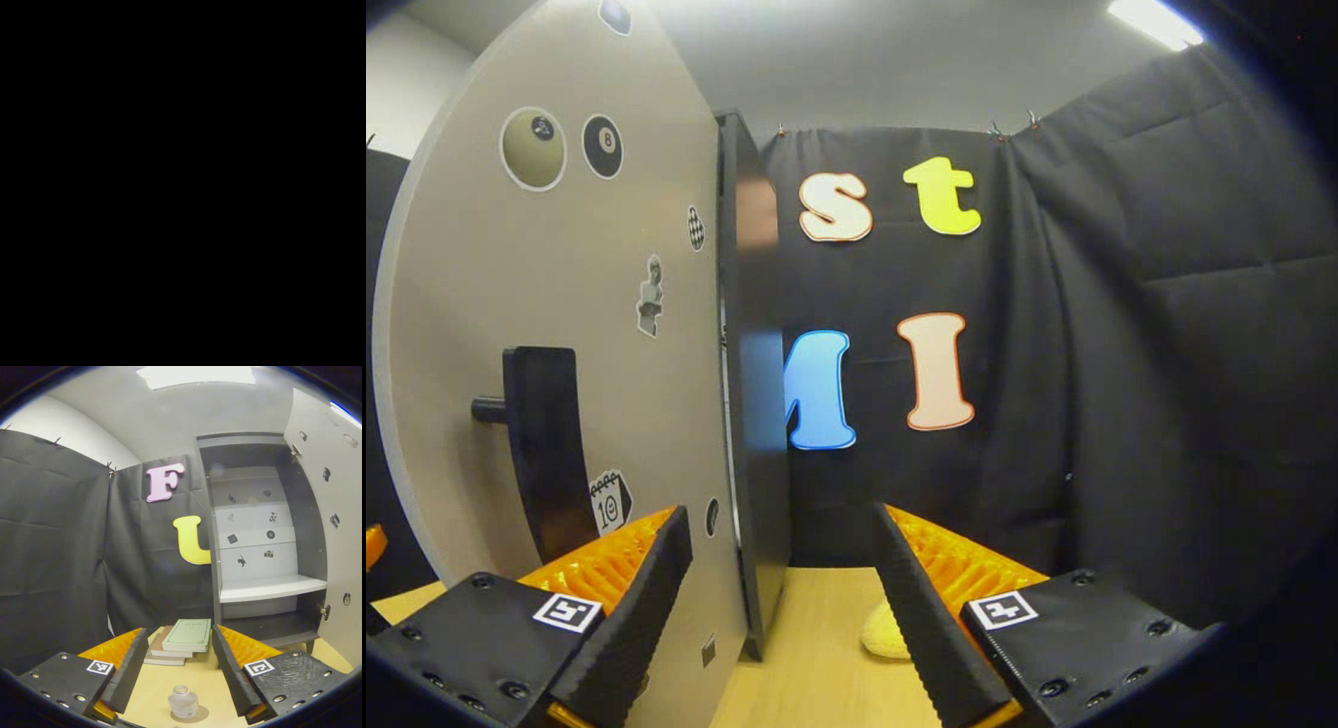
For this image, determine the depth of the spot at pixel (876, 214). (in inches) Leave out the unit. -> 33.8
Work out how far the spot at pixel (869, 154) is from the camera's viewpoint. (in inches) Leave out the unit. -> 35.1
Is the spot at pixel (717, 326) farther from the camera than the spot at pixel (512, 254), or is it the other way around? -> spot at pixel (717, 326)
